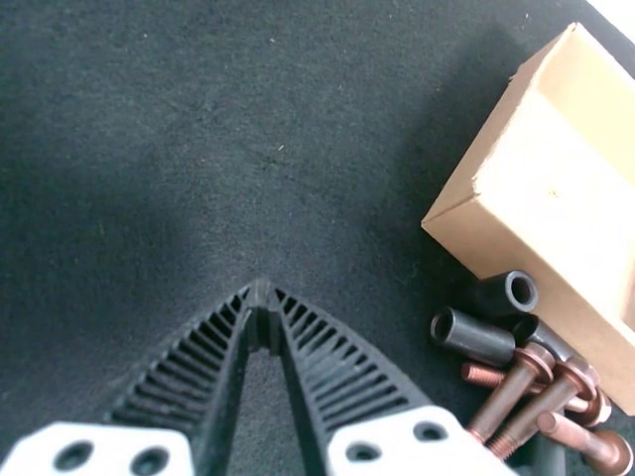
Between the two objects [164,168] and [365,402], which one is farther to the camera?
[164,168]

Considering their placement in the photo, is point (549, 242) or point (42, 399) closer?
point (42, 399)

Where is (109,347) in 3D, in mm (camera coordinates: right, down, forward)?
(-71, 38, 153)

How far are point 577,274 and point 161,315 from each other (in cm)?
21.5

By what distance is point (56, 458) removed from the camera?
0.069 m

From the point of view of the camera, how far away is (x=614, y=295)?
9.77 inches

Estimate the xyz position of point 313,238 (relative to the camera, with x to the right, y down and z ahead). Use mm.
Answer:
(-2, 1, 190)

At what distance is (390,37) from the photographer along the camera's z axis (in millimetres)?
261

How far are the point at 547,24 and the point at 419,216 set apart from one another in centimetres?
22.1

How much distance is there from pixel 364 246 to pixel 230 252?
0.193ft

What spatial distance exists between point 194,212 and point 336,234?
6.0 centimetres

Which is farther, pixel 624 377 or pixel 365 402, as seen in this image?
pixel 624 377

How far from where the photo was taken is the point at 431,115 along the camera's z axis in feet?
0.799

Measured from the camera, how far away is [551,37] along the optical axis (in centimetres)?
32.5

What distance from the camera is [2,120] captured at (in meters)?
0.171

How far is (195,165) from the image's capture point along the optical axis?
0.186m

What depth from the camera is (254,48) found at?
222 mm
